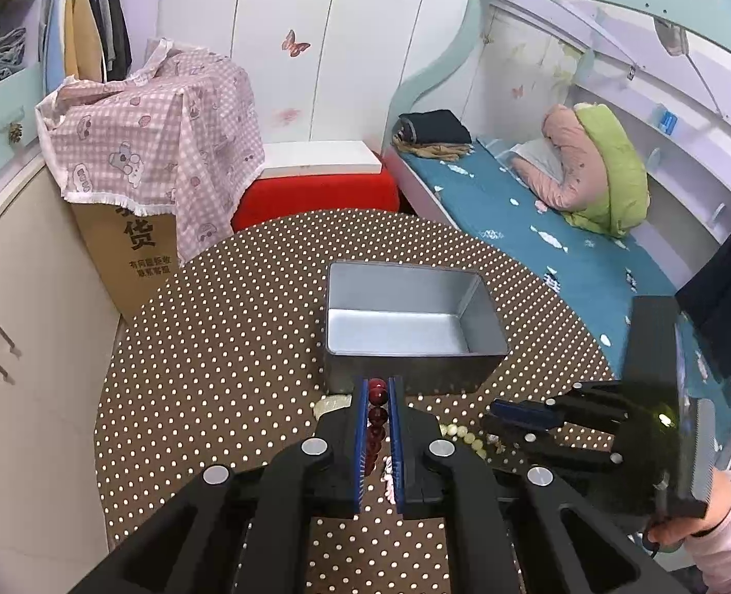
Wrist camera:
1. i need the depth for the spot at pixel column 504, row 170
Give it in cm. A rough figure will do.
144 cm
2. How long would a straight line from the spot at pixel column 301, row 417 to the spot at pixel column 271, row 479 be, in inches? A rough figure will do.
7 in
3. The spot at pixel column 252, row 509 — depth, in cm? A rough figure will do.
6 cm
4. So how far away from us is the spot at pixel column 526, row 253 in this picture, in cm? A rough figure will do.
96 cm
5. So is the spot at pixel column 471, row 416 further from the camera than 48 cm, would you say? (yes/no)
no
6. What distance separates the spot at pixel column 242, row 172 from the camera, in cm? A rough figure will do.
109 cm
